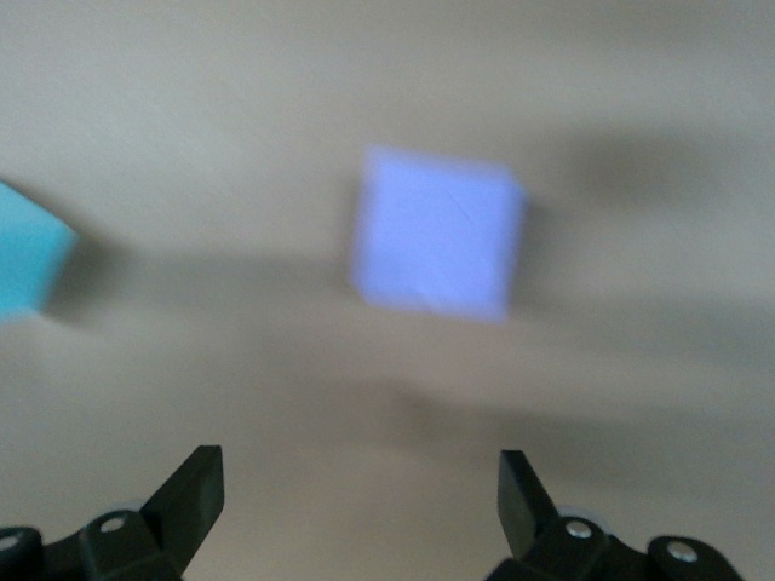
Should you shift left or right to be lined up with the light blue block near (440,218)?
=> right
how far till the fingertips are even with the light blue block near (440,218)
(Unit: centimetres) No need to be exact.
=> approximately 3cm
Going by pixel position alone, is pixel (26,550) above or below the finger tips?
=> below
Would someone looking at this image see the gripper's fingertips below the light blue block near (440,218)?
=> yes
